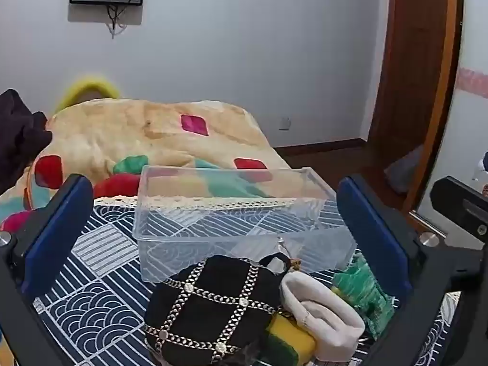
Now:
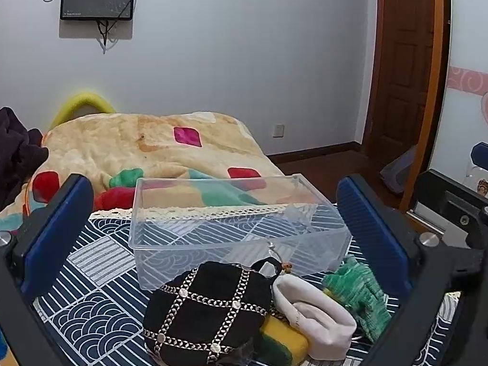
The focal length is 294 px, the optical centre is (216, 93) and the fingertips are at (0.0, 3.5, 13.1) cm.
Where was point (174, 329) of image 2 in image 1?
[177, 326]
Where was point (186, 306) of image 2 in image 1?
[191, 301]
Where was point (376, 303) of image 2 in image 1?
[384, 304]
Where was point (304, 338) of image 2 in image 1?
[312, 339]
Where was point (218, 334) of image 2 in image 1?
[223, 333]
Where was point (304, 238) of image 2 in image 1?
[312, 234]
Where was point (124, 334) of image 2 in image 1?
[124, 328]
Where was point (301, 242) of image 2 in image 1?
[309, 238]
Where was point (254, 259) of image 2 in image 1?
[261, 254]
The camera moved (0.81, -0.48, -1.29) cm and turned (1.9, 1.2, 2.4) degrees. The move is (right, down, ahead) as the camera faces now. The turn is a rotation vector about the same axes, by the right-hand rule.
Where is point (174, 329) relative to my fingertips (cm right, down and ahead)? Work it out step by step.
Same point in image 1: (177, 326)
Lens distortion: too large to triangulate
Depth ~ 17.9 cm
Right of the camera ~ -3.4 cm
Down from the camera ~ 19.1 cm
From the fingertips = (right, down, depth) - fingertips = (-3.4, 19.1, 17.9) - (0.0, 3.5, 13.1) = (-3.4, 15.6, 4.8) cm
Is that point where the fingertips would close? no
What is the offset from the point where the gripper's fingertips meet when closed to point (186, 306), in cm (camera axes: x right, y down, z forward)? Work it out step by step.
Same point in image 1: (191, 301)
Lens distortion: too large to triangulate
Depth ~ 20.0 cm
Right of the camera ~ -2.5 cm
Down from the camera ~ 17.9 cm
From the fingertips = (right, down, depth) - fingertips = (-2.5, 17.9, 20.0) - (0.0, 3.5, 13.1) = (-2.5, 14.4, 6.9) cm
Is that point where the fingertips would close? no
